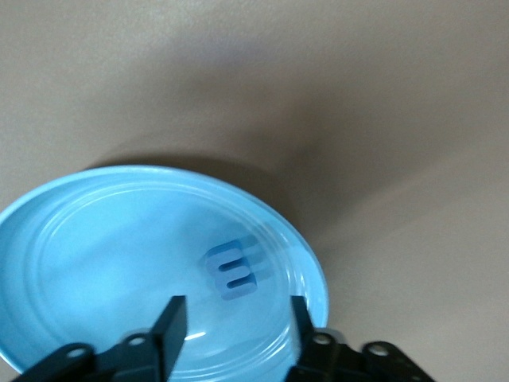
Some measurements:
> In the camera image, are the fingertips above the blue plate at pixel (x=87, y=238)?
No.
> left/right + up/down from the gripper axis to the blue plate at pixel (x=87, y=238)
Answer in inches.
The gripper should go 3.3 in to the left and 1.5 in up.
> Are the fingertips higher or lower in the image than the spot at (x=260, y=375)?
In the image, the fingertips appear higher than the spot at (x=260, y=375).
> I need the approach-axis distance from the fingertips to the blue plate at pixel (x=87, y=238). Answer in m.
Approximately 0.009 m.
